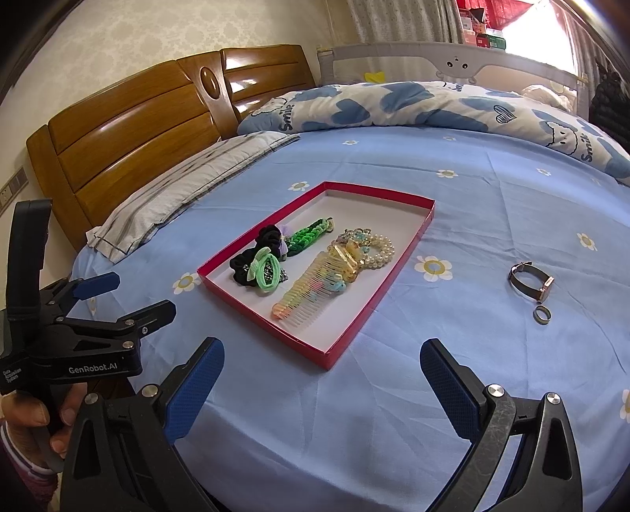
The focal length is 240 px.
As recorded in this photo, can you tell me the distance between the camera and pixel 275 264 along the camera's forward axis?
28.4 centimetres

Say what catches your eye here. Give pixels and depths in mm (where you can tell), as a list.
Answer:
- small ring (541, 315)
- red tray (343, 347): 196 mm
- watch (530, 278)

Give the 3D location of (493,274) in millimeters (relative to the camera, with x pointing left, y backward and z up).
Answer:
(-205, -234, -4)

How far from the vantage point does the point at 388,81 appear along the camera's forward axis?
120.1 cm

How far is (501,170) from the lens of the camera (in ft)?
1.373

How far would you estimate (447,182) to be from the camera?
1.340ft

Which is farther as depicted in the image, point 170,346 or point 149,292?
point 149,292

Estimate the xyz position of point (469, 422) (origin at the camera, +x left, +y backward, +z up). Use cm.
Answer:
(-5.2, -6.1, -5.3)

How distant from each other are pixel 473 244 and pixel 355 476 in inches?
11.64

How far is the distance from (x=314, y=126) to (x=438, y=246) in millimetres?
797

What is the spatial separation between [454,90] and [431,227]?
837mm

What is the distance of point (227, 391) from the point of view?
18.5cm

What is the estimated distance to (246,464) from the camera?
0.440ft

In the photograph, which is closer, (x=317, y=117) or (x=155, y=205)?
(x=155, y=205)

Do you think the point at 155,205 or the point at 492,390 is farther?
the point at 155,205

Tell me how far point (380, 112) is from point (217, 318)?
88.3 centimetres

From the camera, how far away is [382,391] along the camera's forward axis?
16.9 centimetres

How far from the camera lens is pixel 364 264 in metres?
0.275
